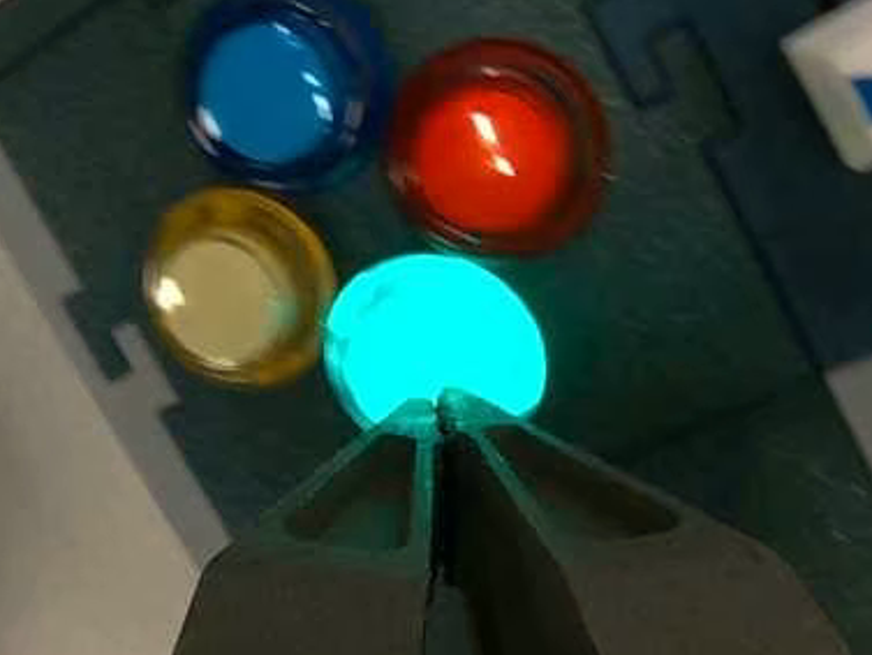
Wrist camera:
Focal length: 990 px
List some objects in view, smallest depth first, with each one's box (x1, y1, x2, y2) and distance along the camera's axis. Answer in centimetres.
- red button: [386, 39, 606, 255], 13.6 cm
- blue button: [197, 19, 347, 167], 14.2 cm
- glowing cyan button: [324, 255, 548, 428], 14.5 cm
- glowing cyan button: [143, 190, 333, 387], 15.1 cm
- yellow button: [153, 236, 298, 368], 15.2 cm

